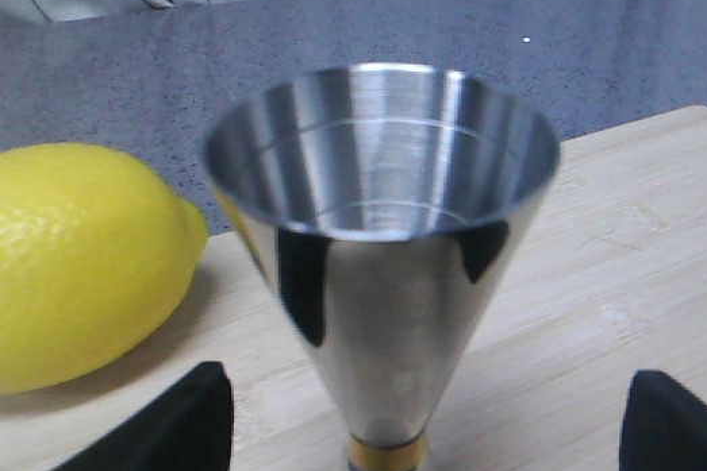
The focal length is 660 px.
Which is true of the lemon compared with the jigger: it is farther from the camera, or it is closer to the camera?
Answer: farther
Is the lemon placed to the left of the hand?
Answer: yes
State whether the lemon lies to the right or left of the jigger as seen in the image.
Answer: left
